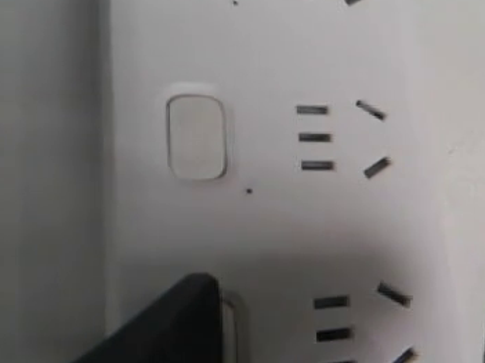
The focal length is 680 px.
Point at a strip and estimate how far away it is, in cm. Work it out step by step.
Location: (306, 214)
Edges: (107, 231), (423, 179)
Apparent span = √((423 − 107)² + (231 − 179)²) = 320 px
Actual span ≈ 7.1 cm
Depth = focal length × actual span ÷ apparent span = 680 × 7.1 ÷ 320 = 15.1 cm
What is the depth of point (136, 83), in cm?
14.0
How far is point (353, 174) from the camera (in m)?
0.153
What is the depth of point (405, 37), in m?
0.170
